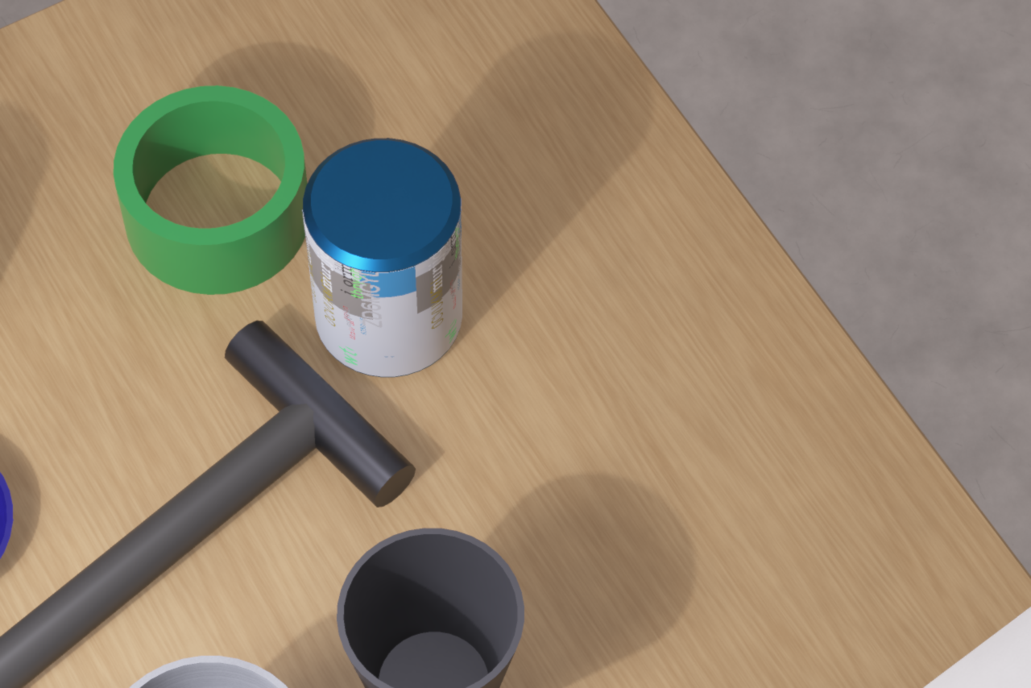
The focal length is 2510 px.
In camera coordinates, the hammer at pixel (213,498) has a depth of 1.19 m.
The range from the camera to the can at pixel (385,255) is 1.15 m.
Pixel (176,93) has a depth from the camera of 1.27 m.
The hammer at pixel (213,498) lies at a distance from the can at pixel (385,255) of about 0.14 m.
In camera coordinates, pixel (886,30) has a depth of 2.29 m.
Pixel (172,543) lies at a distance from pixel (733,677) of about 0.27 m.
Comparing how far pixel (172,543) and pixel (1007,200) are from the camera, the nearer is pixel (172,543).
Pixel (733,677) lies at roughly 1.17 m from the camera.
